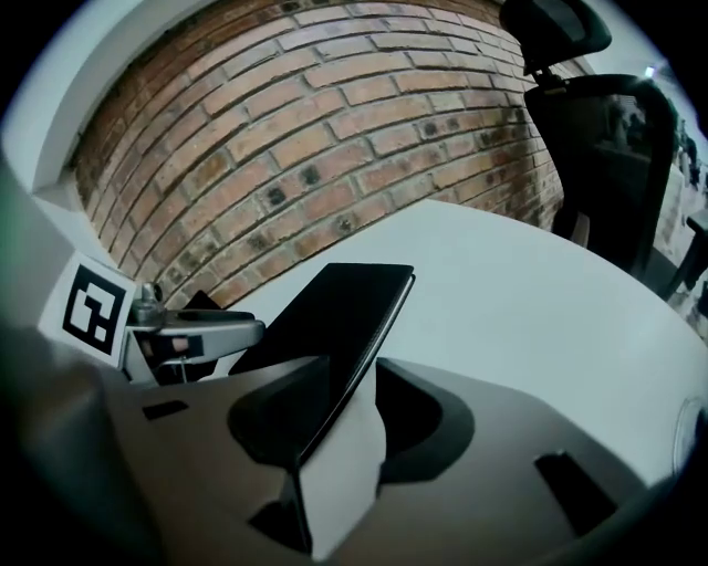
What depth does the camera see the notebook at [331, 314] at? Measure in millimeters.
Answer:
176 mm.
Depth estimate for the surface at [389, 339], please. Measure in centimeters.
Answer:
14.0 cm.
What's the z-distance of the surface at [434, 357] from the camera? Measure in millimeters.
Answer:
112 mm.
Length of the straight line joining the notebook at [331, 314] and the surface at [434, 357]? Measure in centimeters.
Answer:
10.8 cm.
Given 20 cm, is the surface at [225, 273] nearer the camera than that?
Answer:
No.
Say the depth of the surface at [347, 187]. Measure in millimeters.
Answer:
312 mm.
